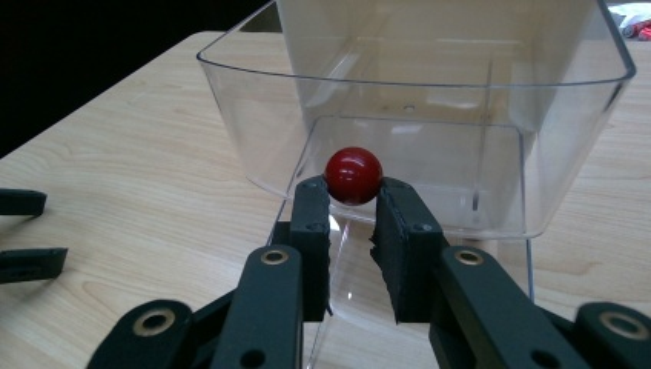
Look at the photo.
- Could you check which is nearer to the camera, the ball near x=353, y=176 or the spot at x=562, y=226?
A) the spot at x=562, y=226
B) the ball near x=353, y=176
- B
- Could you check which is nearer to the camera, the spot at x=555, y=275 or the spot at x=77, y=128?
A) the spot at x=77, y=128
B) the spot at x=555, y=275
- B
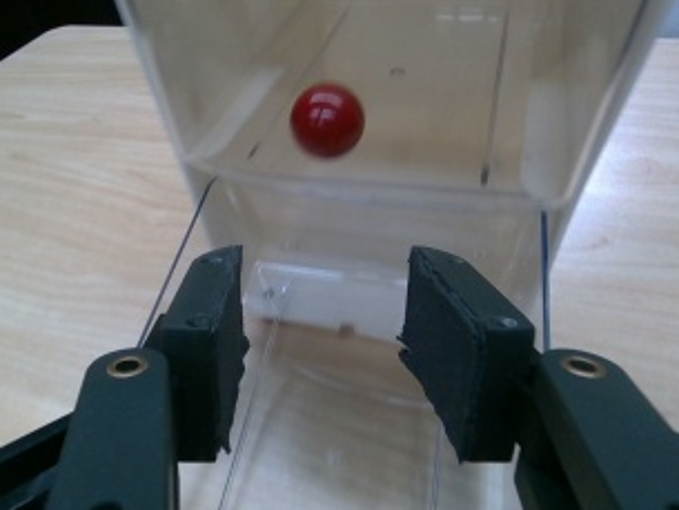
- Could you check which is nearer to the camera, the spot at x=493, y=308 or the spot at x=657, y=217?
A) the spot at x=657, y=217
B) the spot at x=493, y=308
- B
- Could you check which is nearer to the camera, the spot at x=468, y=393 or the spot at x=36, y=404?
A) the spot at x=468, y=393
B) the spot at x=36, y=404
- A
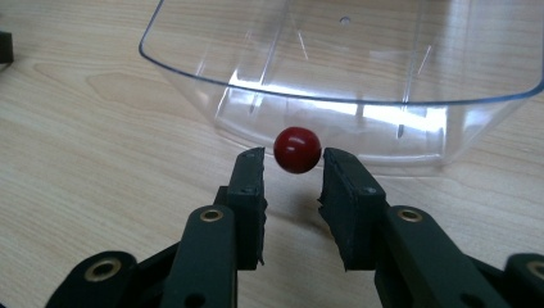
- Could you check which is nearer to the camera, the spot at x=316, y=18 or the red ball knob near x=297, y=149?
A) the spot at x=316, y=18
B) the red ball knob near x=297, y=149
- B
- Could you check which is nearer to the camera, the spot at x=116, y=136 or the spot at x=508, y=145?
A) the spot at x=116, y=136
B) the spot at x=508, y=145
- B
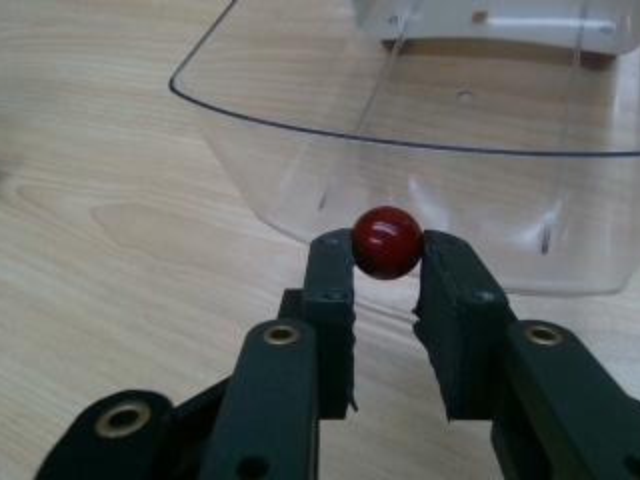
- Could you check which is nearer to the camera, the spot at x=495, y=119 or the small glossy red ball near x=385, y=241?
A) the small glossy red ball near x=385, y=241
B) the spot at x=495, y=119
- A
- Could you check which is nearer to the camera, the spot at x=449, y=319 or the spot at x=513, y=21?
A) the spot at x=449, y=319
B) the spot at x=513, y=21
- A
